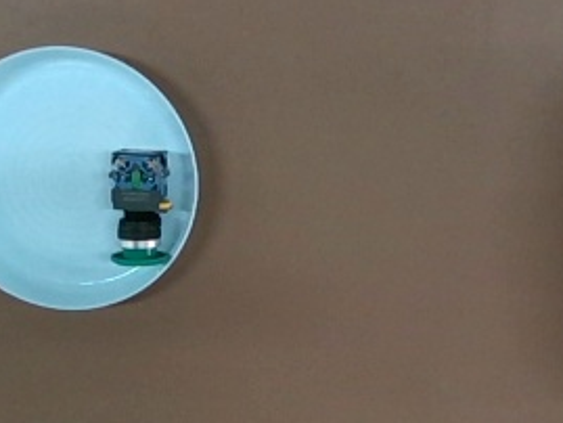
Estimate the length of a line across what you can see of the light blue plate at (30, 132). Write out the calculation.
Real size ≈ 18.4 cm
Edges: (65, 47), (65, 308)
Size in pixels = 308 − 47 = 261 px
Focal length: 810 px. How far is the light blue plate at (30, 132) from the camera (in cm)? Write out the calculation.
Distance from the camera = focal length × real size / size in pixels = 810 × 18.4 / 261 = 57.1 cm
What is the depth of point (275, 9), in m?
0.554
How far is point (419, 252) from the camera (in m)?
0.578
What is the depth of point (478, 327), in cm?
58.5
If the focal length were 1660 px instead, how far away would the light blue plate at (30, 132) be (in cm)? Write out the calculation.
Distance from the camera = focal length × real size / size in pixels = 1660 × 18.4 / 261 = 117.0 cm
